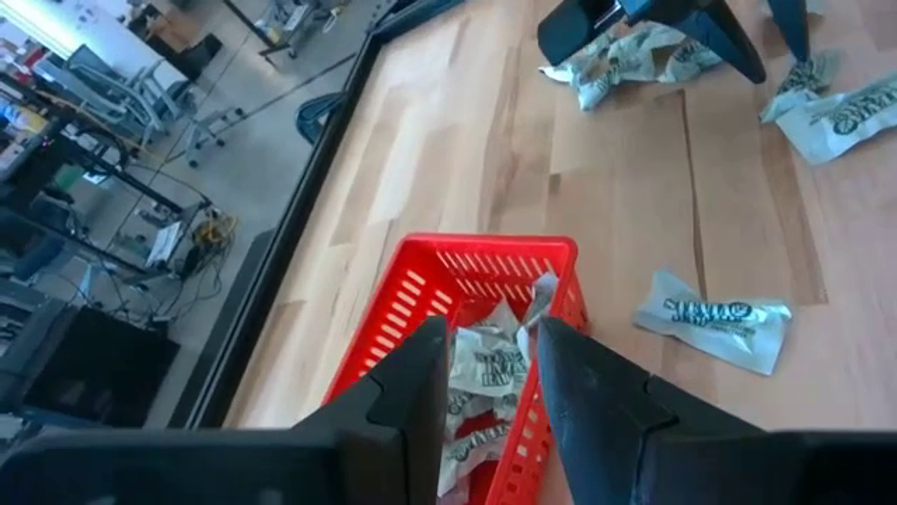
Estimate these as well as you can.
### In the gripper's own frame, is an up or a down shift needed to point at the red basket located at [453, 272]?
Down

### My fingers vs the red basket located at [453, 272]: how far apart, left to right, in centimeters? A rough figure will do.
Left by 1 cm

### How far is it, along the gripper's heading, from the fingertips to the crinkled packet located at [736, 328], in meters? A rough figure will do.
0.07 m

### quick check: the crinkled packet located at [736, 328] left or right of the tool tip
Right

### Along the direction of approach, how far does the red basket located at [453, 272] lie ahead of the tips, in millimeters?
154 mm

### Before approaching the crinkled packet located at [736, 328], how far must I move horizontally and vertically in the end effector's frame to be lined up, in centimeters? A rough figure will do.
Right by 11 cm, down by 4 cm

